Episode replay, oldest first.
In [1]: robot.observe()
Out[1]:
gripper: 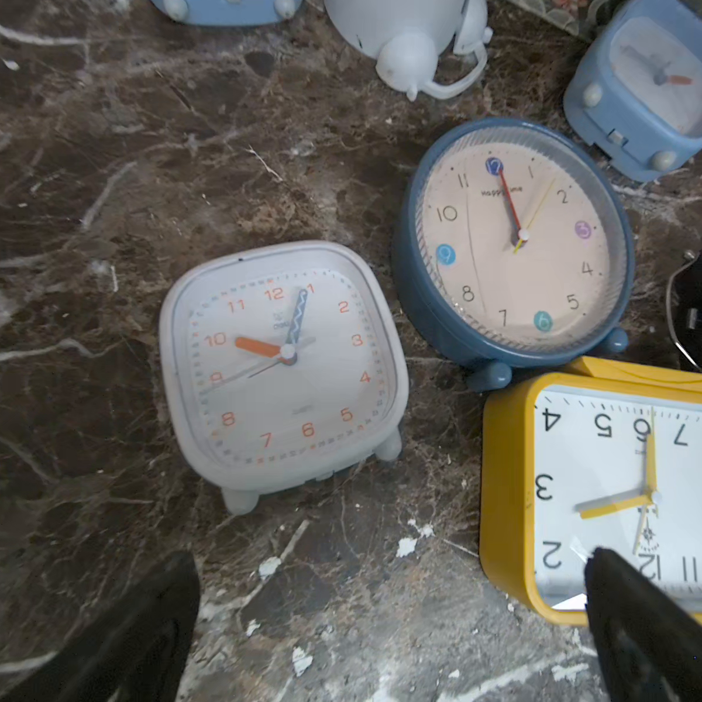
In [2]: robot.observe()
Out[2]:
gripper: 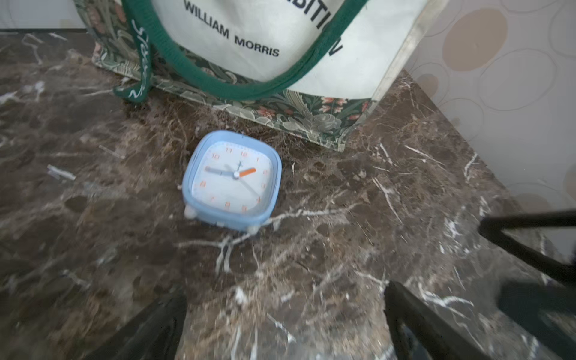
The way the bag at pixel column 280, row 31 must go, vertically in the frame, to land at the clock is down.
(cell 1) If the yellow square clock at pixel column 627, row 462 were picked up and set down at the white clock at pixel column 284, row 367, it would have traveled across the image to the left.
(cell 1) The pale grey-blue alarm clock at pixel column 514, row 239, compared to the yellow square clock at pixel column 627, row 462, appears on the left side in the image.
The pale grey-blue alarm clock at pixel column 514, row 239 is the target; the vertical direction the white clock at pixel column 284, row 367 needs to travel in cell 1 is up.
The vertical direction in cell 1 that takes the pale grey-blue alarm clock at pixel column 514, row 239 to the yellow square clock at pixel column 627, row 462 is down.
